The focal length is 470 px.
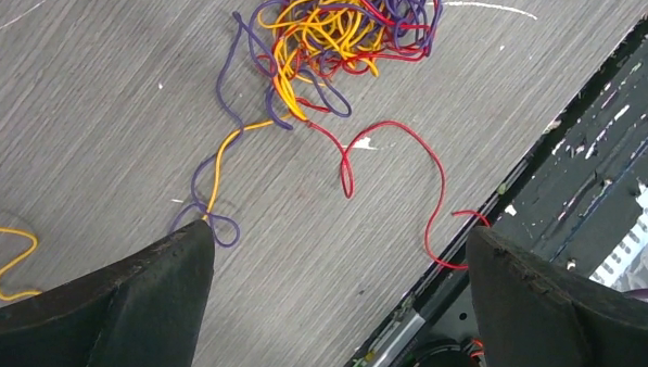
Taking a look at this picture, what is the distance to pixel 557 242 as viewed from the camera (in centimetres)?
35.2

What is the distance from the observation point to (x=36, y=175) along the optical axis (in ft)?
0.901

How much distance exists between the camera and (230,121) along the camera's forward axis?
28.7cm

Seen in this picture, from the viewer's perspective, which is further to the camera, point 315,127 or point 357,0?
point 315,127

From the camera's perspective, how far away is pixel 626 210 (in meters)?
0.355

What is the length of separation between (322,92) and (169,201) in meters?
0.116

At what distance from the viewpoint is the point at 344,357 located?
1.136 feet

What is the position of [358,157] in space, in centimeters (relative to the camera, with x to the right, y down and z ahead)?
(2.3, -1.7, 30.8)

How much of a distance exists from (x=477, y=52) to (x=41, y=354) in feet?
0.973

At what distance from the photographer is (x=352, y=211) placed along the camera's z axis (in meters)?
0.317

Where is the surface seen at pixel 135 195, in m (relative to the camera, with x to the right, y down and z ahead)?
(-0.113, 0.007, 0.288)

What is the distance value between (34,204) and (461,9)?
28.6cm

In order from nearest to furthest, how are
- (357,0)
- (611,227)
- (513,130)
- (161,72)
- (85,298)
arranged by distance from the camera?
(85,298), (357,0), (161,72), (513,130), (611,227)

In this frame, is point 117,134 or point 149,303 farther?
point 117,134

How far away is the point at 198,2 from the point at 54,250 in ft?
0.557

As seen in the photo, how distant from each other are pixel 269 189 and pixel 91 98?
0.376 ft

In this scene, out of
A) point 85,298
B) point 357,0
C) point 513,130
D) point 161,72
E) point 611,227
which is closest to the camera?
point 85,298

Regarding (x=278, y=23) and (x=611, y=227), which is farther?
(x=611, y=227)

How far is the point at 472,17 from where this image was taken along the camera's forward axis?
0.976 feet

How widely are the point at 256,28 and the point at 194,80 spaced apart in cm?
4.7

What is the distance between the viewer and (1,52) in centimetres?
25.6

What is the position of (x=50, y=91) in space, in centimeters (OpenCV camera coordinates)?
(-15.1, -5.1, 26.5)

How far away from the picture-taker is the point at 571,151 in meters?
0.337
